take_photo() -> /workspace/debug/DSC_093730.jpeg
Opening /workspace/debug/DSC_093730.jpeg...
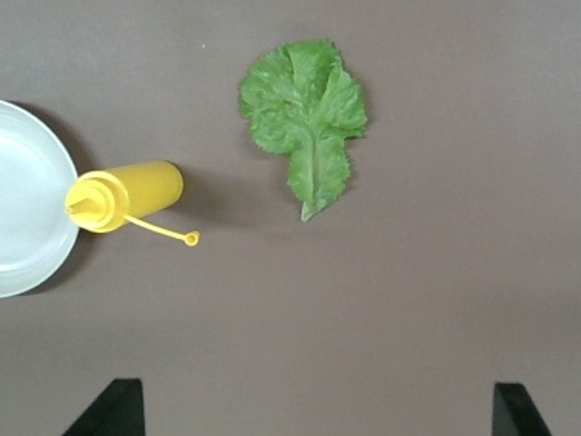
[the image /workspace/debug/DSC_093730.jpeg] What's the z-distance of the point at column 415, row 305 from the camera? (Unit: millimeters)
Roughly 600 mm
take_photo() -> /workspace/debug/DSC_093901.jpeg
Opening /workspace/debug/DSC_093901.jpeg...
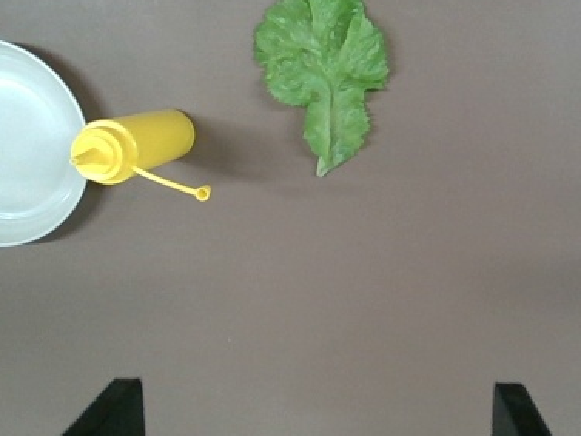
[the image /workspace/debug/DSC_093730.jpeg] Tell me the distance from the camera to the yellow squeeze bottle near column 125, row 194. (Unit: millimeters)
Roughly 478 mm
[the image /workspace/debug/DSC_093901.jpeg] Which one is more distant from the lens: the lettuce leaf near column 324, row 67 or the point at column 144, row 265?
The point at column 144, row 265
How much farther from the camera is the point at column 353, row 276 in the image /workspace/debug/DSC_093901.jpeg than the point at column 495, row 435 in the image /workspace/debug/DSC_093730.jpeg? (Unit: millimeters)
450 mm
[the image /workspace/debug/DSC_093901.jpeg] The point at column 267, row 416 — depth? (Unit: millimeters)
Roughly 648 mm
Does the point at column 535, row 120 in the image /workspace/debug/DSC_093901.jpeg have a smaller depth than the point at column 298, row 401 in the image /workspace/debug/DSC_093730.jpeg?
Yes
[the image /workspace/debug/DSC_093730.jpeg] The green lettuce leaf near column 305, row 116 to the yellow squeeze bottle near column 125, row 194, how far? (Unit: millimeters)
Roughly 184 mm
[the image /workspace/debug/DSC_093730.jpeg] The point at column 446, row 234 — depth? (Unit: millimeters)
Roughly 583 mm
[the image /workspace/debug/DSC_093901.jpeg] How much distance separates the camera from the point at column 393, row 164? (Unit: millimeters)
Roughly 558 mm
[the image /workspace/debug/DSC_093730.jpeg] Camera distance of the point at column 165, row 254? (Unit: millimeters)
Roughly 626 mm
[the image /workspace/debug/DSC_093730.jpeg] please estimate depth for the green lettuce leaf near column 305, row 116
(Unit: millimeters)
Roughly 566 mm
